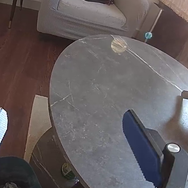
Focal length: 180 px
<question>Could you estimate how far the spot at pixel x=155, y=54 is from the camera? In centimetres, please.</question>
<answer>roughly 49.9 centimeters</answer>
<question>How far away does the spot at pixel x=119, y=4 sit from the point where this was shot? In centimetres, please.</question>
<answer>roughly 121.6 centimeters</answer>
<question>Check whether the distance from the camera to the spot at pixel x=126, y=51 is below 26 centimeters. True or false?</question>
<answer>false</answer>
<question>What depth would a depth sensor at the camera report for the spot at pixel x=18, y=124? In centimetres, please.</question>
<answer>roughly 74.6 centimeters</answer>
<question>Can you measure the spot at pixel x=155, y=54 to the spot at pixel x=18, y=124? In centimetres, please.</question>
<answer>roughly 63.0 centimeters</answer>
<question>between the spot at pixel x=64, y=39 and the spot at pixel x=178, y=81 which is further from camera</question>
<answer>the spot at pixel x=64, y=39</answer>
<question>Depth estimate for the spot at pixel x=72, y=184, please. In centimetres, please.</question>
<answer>roughly 53.8 centimeters</answer>
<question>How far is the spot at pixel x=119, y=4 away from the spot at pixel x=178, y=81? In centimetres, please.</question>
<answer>roughly 100.9 centimeters</answer>
